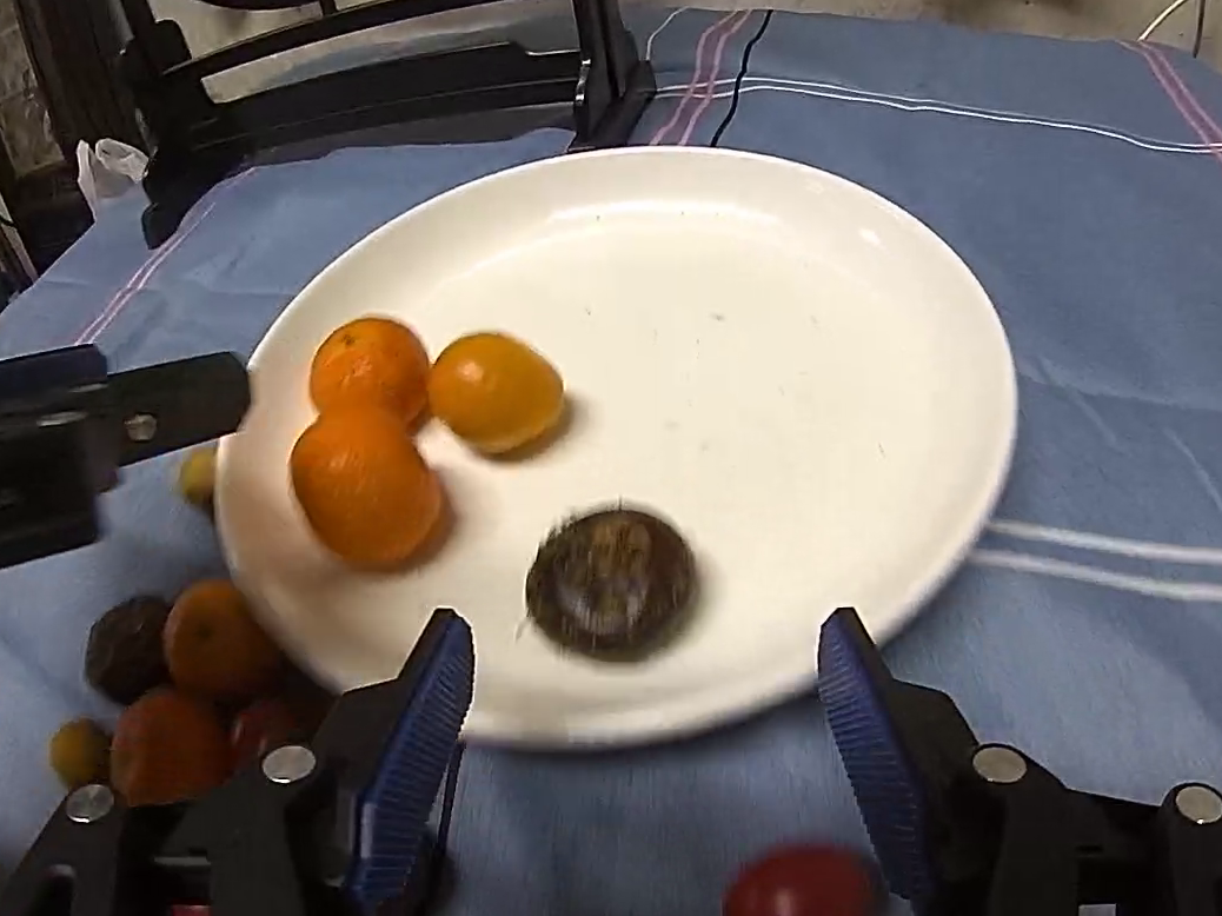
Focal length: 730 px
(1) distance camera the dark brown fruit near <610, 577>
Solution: approximately 16.8 cm
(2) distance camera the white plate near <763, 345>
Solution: approximately 24.9 cm
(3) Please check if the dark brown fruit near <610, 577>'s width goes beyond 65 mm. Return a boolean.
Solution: false
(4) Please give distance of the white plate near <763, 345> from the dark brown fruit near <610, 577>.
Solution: approximately 11.5 cm
